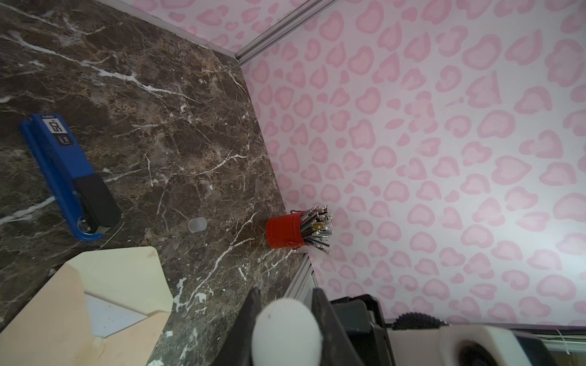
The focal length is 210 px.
farther from camera (the spot at <520, 118> vs the spot at <262, 51>) ... spot at <262, 51>
range offset the spot at <356, 150> behind the spot at <56, 301> (centimeters) ... 43.0
the spot at <335, 129> depth (centimeters) ... 67.4
the spot at <445, 174> depth from viewpoint (centimeters) ... 58.4
the spot at <372, 28> distance from lens (centimeters) ... 56.8
